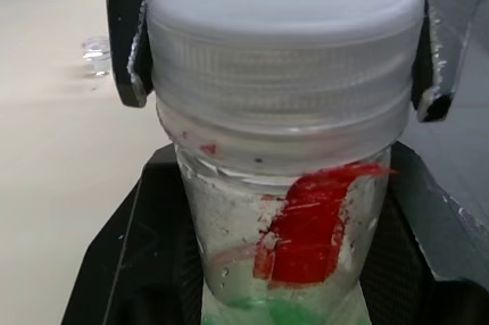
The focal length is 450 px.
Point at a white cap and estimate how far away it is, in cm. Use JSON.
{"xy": [286, 46], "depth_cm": 5.1}
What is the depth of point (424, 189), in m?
0.065
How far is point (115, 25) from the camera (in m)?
0.070
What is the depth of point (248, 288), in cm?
6.8
